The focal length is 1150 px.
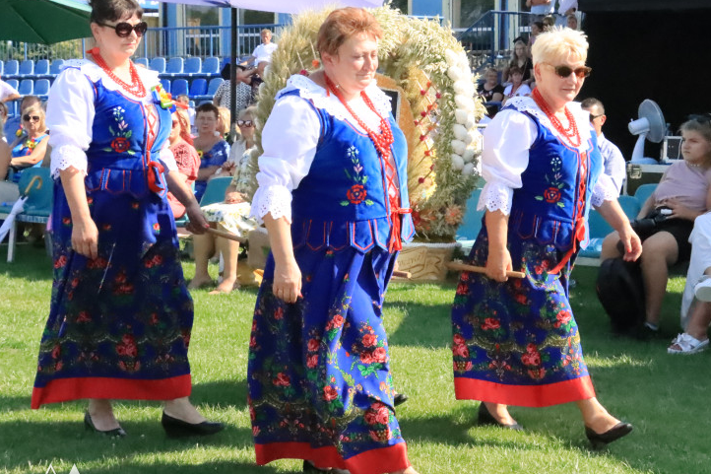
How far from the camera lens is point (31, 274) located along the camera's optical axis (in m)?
9.31

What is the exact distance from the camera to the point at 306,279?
388cm

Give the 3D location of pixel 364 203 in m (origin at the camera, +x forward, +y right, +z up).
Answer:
(3.87, 0.03, 0.11)

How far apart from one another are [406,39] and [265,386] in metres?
5.03

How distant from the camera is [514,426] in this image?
16.3 ft

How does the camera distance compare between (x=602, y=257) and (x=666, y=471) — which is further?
(x=602, y=257)

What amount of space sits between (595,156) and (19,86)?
2044cm

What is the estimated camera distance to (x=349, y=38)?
151 inches

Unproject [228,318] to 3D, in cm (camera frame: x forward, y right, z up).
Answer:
(739, -81, -52)

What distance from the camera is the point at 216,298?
8110 millimetres

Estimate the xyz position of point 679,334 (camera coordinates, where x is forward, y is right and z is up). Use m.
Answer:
(6.77, 1.94, -0.58)

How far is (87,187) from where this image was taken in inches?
181

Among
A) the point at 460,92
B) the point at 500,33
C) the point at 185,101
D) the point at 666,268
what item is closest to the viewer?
the point at 666,268

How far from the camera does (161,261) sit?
4.70 metres

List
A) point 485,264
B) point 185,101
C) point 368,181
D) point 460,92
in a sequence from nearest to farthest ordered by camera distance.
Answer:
point 368,181 < point 485,264 < point 460,92 < point 185,101

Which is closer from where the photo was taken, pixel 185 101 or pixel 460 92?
pixel 460 92

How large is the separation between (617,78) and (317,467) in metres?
7.89

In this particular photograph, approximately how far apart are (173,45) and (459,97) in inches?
601

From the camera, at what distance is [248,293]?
8.37m

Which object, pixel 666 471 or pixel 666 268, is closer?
pixel 666 471

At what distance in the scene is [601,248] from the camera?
24.9 ft

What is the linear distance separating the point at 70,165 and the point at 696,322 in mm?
3910

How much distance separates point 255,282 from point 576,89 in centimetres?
460
